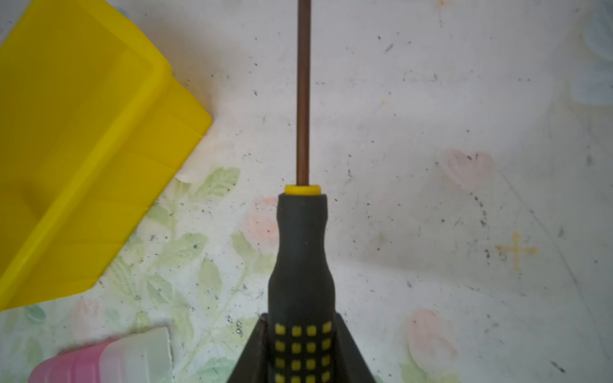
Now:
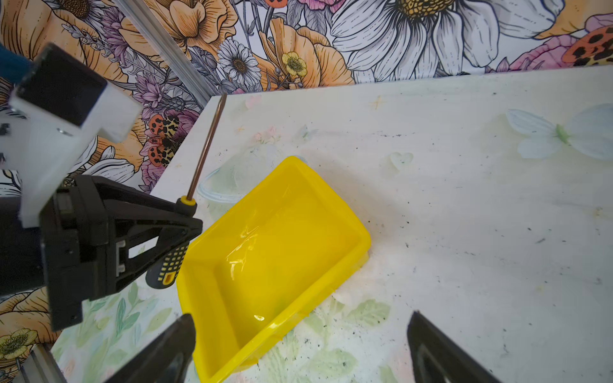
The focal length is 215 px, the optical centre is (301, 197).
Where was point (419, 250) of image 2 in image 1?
[268, 94]
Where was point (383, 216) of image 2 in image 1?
[227, 64]
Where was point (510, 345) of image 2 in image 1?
[354, 168]
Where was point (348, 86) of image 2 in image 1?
out of view
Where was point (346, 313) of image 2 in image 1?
[193, 193]
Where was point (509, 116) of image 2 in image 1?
out of view
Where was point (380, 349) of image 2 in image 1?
[231, 217]
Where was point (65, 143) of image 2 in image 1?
moved
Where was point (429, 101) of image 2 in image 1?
out of view
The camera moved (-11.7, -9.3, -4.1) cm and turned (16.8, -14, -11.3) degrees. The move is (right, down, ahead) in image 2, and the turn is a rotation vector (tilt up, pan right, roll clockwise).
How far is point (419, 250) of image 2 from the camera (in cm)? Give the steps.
Match in image 1: (268, 94)
Lens distortion: small, but non-square pixels can throw off triangulation
Estimated depth: about 27.8 cm
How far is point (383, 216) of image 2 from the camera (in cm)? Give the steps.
Match in image 1: (227, 64)
Lens distortion: small, but non-square pixels can throw off triangulation
Estimated depth: about 31.5 cm
